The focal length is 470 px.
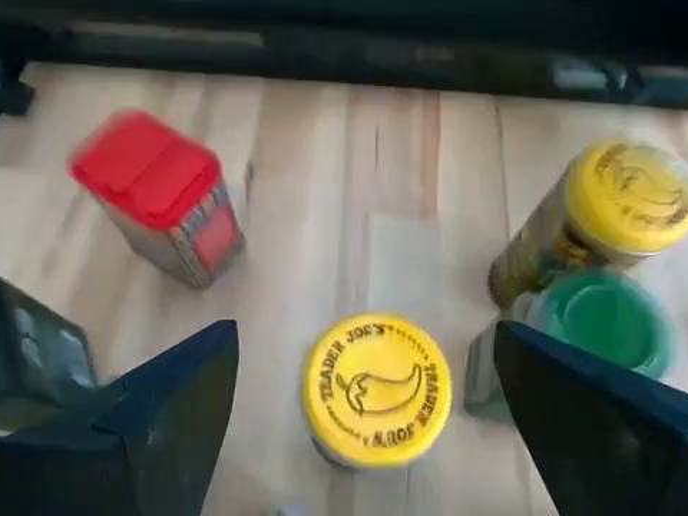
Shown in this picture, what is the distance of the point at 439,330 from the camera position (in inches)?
10.56

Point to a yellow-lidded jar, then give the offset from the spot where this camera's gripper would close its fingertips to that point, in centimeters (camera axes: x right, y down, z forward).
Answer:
(376,387), offset (0.4, 2.1, 3.3)

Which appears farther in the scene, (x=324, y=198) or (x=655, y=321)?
(x=324, y=198)

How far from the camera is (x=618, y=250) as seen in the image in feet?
0.609

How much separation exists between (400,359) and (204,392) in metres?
0.077

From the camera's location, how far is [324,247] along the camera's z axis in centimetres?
28.8

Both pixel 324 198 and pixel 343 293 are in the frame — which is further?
pixel 324 198

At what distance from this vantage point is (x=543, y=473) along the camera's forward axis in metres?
0.088

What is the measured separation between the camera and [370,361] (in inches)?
5.71

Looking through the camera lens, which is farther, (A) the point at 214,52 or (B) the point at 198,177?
(A) the point at 214,52

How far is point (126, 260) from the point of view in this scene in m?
0.279

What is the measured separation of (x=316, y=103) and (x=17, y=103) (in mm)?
216

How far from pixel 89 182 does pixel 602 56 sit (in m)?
0.337

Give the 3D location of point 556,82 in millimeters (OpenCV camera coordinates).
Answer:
(152, -126, 336)

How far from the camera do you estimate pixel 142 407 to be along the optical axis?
0.207 feet

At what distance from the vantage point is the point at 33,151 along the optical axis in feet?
1.020

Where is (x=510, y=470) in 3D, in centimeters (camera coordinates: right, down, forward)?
(8.5, 10.8, 23.8)

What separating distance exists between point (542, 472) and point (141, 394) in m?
0.074
